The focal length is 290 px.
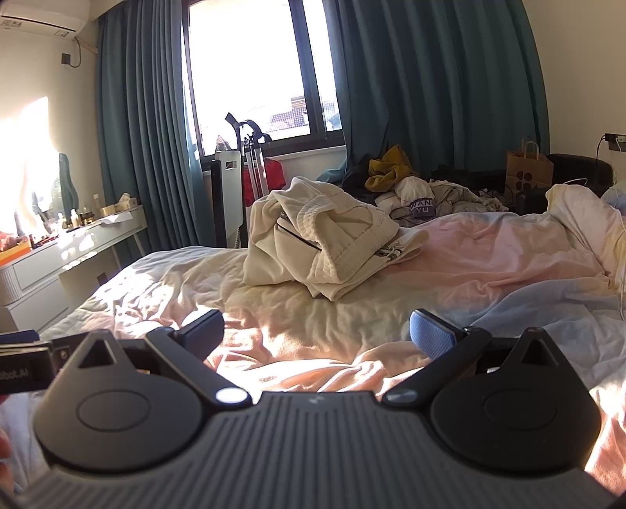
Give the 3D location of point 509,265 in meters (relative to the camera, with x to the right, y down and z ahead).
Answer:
(0.334, 0.038, 0.431)

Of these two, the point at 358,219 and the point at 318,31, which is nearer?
the point at 358,219

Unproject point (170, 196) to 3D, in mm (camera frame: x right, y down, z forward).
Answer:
(-980, -312, 1737)

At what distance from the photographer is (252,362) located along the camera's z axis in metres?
0.35

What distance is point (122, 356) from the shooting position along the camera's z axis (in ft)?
0.20

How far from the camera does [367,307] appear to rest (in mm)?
447

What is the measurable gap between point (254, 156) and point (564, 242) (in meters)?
1.36

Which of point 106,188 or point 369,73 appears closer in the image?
point 369,73

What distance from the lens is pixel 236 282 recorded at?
0.60m

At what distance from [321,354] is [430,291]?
0.704ft

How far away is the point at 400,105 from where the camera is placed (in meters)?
1.49

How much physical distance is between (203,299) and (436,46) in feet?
5.87

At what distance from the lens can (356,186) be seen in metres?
1.35

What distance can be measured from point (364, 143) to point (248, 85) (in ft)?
3.02

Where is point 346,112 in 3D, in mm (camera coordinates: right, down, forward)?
(145, -698, 1440)

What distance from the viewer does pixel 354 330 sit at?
0.40 metres

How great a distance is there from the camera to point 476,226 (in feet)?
1.99

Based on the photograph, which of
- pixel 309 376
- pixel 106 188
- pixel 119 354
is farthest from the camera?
pixel 106 188

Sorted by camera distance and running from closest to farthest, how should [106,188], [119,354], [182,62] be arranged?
[119,354], [182,62], [106,188]

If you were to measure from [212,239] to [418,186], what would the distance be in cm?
135.8

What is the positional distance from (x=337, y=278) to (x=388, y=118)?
4.283ft

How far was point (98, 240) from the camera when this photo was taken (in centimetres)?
130.4

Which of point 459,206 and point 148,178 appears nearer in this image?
point 459,206
